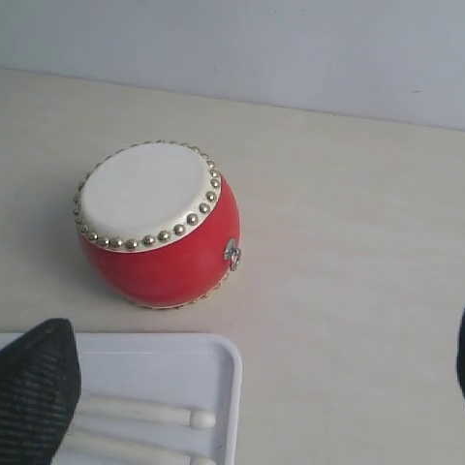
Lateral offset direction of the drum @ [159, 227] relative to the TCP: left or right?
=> left
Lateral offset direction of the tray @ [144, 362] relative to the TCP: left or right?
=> left
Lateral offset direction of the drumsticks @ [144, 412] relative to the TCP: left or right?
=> left
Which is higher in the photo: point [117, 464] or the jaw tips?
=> the jaw tips
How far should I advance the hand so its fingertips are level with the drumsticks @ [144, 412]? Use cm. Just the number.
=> 19.9
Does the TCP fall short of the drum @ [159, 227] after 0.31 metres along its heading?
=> nope
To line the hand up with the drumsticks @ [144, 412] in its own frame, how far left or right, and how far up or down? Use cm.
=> left: 8.9, down: 20.4
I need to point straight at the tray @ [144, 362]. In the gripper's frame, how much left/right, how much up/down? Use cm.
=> left: 9.5, down: 18.5
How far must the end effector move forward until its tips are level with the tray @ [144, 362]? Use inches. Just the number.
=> 9.2
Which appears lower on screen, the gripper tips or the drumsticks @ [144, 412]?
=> the drumsticks @ [144, 412]
